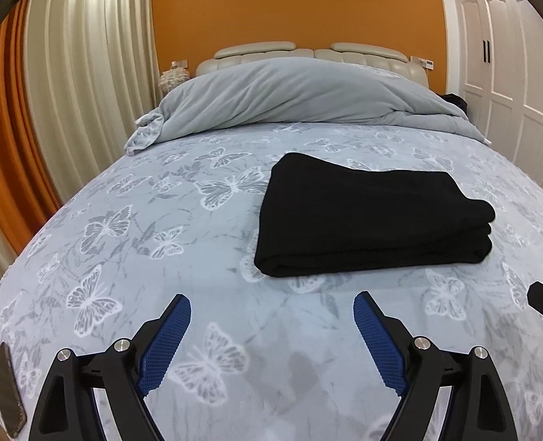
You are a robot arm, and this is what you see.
The picture puts pixel (275, 242) at a depth of 226 millimeters.
Seen from the camera, pixel (369, 242) lies at a depth of 206 millimeters.
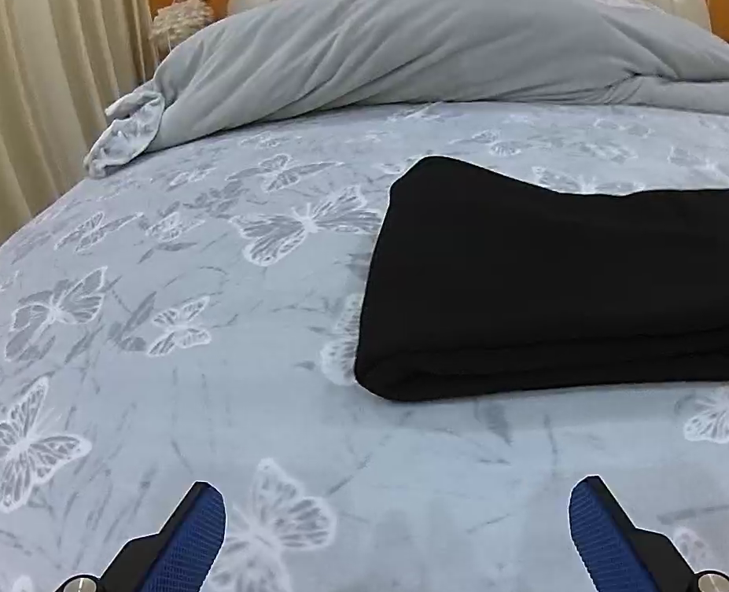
The picture puts pixel (594, 49) at a depth of 769 millimeters.
Seen from the camera, pixel (728, 251) lies at a depth of 234 millimeters.
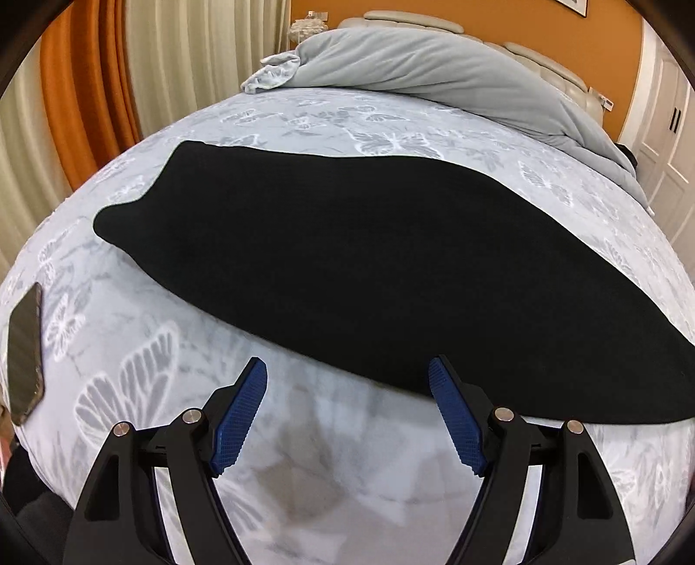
The picture puts pixel (266, 83) at a depth of 577 millimeters.
Seen from the camera, pixel (523, 427) lies at a depth of 62 millimeters.
